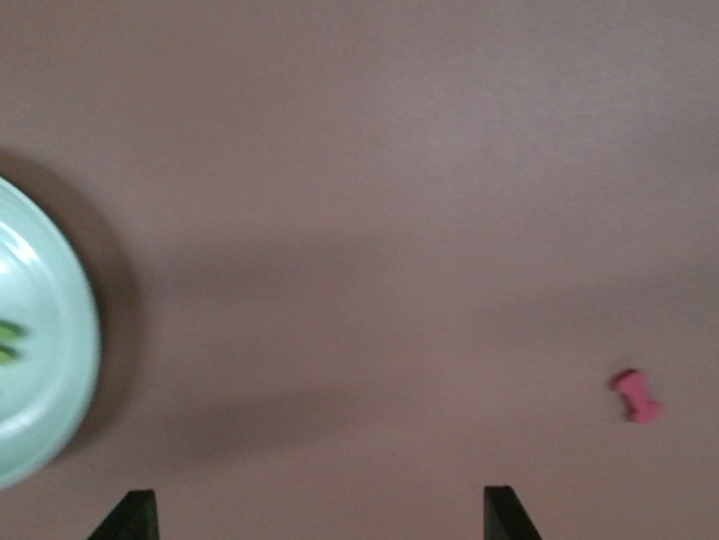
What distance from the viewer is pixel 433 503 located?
13.63 inches

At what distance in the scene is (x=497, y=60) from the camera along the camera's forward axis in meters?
0.311

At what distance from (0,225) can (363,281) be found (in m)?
0.208

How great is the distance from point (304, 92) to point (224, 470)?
0.233 metres

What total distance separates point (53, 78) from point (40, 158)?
0.147 feet

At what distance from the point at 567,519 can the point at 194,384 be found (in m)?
0.253

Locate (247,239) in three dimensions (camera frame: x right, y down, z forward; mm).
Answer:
(-65, -17, 322)

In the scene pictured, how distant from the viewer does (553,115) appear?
1.035 feet

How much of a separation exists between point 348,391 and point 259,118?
168 mm

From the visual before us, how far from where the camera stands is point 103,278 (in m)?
0.324

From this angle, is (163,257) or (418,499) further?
(418,499)

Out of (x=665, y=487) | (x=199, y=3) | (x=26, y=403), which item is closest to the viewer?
(x=199, y=3)

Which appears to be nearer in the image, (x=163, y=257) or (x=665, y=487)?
(x=163, y=257)

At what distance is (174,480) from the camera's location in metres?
0.342

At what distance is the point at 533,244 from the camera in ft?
1.065

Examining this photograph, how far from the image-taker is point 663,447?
0.343 meters

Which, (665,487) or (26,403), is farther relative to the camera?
(665,487)

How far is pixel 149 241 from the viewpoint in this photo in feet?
1.055

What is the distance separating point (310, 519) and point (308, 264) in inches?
6.45

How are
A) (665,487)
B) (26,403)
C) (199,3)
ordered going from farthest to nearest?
1. (665,487)
2. (26,403)
3. (199,3)

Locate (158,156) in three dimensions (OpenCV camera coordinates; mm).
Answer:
(-114, -64, 315)

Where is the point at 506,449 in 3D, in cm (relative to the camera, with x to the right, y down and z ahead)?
(9.2, 11.2, 34.2)

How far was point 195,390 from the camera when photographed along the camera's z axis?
13.14 inches
